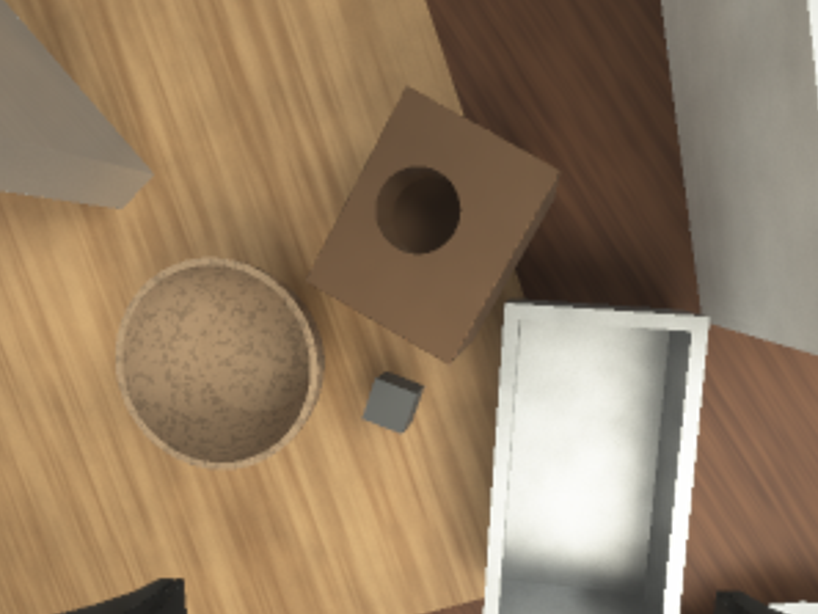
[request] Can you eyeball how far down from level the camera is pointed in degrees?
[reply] 77
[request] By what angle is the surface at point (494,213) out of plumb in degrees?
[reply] 90
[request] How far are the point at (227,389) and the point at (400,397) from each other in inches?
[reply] 4
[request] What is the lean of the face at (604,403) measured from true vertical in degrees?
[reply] 90
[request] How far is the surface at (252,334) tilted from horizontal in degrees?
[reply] 0
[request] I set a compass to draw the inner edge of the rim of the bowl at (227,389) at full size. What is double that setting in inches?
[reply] 3
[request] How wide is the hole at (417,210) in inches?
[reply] 1
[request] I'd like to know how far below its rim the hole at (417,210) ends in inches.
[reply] 1
